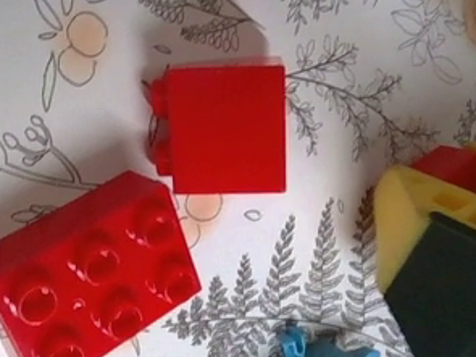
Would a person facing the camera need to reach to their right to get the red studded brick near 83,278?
Yes
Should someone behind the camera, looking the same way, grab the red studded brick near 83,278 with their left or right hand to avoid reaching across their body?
Left
